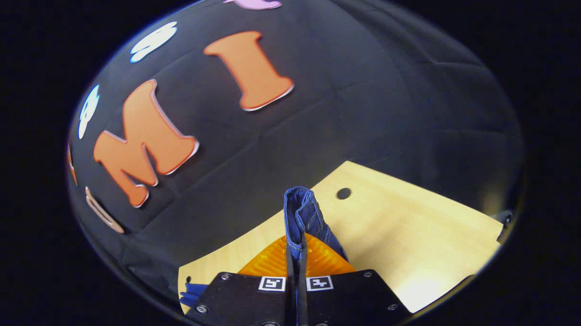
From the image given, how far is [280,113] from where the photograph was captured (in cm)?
43.7

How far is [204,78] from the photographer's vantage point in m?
0.30

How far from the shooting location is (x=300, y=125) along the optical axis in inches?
18.83

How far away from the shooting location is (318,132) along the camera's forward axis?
0.52 meters

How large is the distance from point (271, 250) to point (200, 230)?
0.54 m

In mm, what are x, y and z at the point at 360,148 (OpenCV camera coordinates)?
(306, -75, 624)

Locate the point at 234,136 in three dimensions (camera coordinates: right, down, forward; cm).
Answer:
(-15.7, -8.6, 40.7)

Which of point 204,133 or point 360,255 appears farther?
point 204,133

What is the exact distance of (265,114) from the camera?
1.381ft

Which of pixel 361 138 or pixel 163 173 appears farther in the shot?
pixel 361 138

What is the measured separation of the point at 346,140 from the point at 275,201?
15.02 inches

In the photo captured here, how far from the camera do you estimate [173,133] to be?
12.73 inches

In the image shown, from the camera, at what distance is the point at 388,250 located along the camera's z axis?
0.761ft

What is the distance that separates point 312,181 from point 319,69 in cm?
47.0

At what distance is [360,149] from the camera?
627 millimetres

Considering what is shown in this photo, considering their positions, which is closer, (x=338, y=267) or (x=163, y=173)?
(x=338, y=267)

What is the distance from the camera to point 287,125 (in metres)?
0.46

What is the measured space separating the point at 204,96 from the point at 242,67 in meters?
0.14

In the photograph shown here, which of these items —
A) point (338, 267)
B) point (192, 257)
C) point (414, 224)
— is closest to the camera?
point (338, 267)

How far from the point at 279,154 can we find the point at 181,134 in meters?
0.30

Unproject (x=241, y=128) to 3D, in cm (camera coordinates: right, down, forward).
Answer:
(-13.6, -11.1, 40.7)

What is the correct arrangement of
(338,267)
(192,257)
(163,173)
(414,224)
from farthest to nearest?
(192,257) → (163,173) → (414,224) → (338,267)

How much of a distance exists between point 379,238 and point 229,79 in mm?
587
